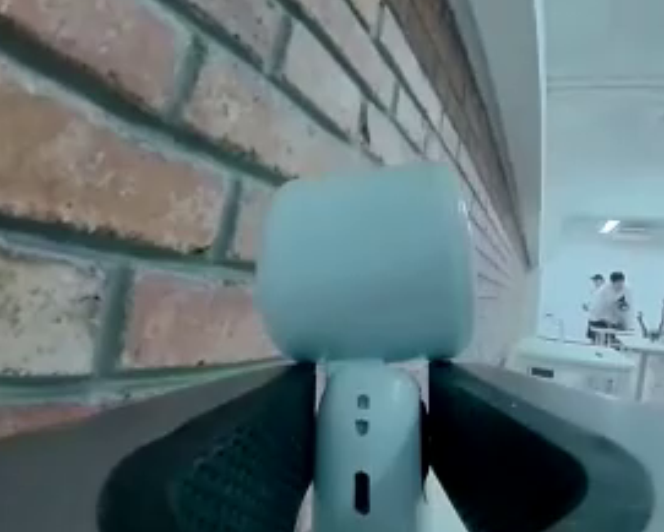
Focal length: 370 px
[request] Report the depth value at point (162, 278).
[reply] Its depth is about 16.9cm.
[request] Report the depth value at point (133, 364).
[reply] Its depth is about 16.2cm.
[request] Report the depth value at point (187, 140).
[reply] Its depth is about 16.6cm.
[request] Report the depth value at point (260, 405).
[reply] Its depth is about 8.3cm.
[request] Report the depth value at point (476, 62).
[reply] Its depth is about 61.4cm.
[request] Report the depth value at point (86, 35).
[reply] Its depth is about 11.4cm.
